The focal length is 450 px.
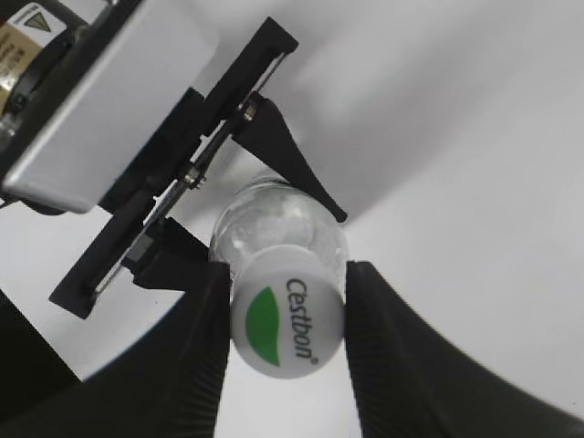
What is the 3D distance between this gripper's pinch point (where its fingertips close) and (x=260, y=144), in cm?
9.2

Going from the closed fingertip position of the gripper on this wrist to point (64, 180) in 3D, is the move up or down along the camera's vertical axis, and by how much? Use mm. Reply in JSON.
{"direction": "up", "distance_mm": 31}

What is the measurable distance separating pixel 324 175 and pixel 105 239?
14.1cm

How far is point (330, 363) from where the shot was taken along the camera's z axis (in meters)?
0.30

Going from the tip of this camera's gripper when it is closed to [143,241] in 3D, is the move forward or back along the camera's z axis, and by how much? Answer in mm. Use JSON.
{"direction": "forward", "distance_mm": 69}

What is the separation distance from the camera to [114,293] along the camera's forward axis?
30.9cm

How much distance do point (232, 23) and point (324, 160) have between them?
0.10 meters

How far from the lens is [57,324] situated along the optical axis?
0.32m

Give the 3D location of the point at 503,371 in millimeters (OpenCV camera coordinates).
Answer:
(136, 110, 293)

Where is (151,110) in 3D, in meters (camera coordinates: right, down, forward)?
(-0.036, -0.023, 0.114)

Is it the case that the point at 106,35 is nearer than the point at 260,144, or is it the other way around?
the point at 106,35

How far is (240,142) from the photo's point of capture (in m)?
0.19

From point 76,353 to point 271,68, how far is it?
0.25 meters

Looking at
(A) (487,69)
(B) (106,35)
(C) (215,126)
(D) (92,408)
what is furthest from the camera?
(A) (487,69)

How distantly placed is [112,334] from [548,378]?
0.29 m

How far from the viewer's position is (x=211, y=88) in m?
0.28

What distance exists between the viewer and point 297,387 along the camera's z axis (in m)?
0.31

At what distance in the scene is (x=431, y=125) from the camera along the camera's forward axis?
0.27m

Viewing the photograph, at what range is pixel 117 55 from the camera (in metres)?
0.11

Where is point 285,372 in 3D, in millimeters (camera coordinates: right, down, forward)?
(-2, 44, 116)

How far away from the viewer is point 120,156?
114 mm

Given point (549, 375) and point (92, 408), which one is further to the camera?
point (549, 375)

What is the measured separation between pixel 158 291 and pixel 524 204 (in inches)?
9.55

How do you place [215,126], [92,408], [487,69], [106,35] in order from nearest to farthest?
[92,408]
[106,35]
[215,126]
[487,69]

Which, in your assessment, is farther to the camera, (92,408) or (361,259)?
(361,259)

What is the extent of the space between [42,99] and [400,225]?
222 mm

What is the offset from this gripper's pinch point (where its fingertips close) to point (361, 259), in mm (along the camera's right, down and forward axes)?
(45, 11, 169)
